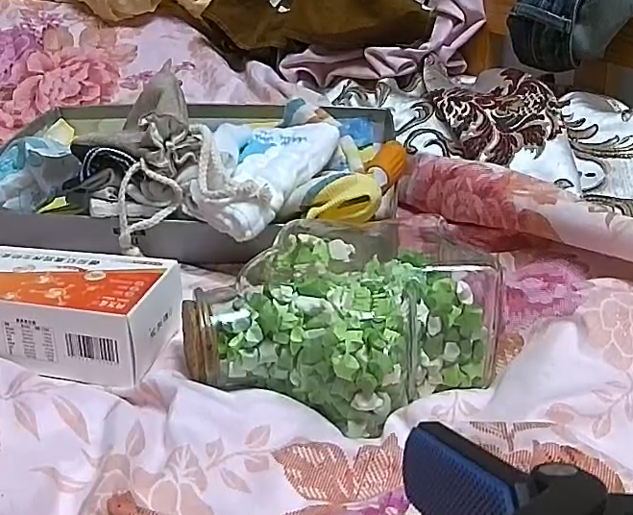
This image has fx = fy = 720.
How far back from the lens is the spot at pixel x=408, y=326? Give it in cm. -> About 35.9 cm.
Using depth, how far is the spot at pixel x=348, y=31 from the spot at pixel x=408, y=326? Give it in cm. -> Roughly 53.1 cm.
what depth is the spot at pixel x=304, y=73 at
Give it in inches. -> 33.6 in, roughly.
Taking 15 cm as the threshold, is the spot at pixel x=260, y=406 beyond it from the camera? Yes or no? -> Yes
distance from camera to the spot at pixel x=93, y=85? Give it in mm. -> The spot at pixel x=93, y=85 sits about 854 mm away.
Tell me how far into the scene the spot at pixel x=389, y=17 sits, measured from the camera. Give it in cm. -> Looks like 77.1 cm.
